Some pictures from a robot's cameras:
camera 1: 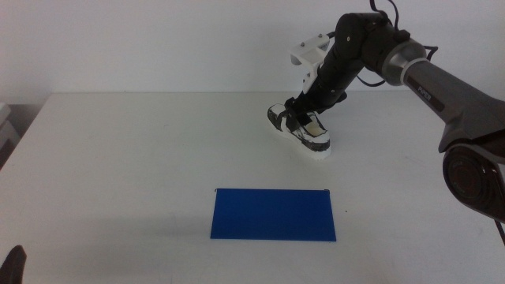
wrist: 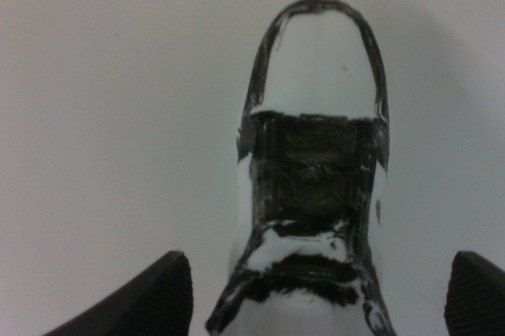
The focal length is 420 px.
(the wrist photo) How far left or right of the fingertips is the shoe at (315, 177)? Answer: left: 0.3cm
